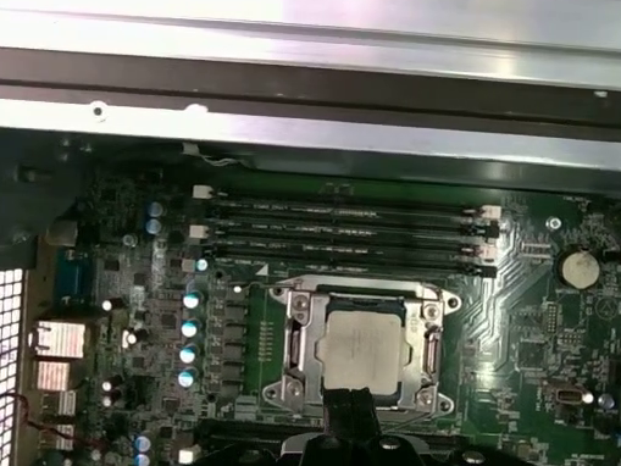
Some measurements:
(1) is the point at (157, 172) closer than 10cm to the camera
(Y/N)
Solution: N
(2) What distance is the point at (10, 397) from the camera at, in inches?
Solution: Approx. 8.8in
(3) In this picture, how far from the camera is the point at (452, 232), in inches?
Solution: Approx. 10.1in
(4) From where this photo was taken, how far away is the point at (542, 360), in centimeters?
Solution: Approx. 26.0cm
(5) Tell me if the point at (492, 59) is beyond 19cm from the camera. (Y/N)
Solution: Y
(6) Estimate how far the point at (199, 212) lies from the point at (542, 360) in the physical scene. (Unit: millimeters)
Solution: Approx. 199mm
